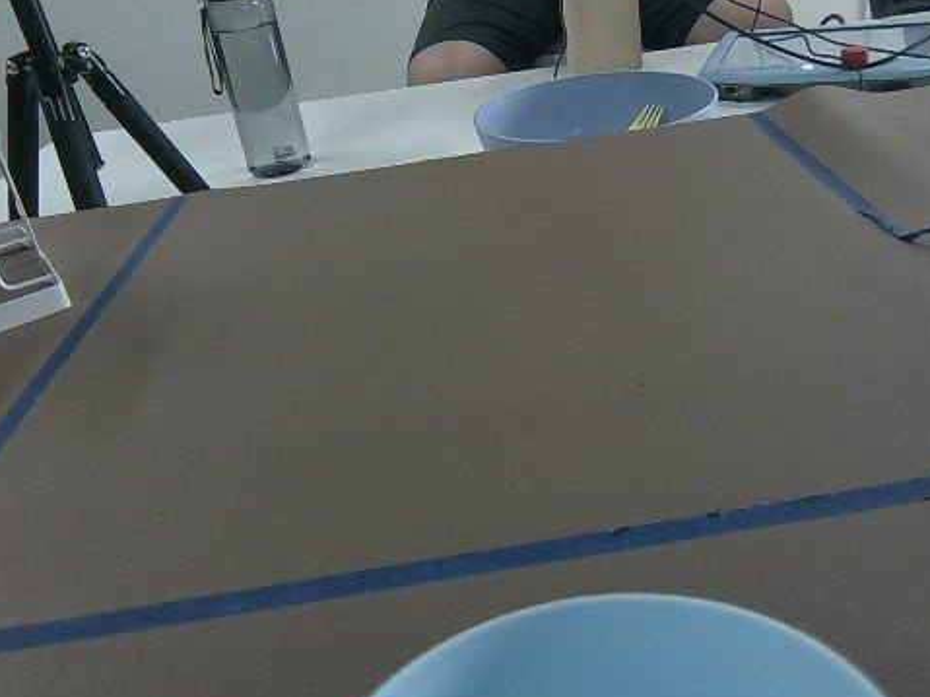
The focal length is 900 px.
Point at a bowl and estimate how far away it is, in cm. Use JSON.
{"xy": [583, 105], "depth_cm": 80.1}
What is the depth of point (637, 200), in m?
0.517
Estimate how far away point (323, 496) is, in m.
0.313
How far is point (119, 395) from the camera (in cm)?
39.1
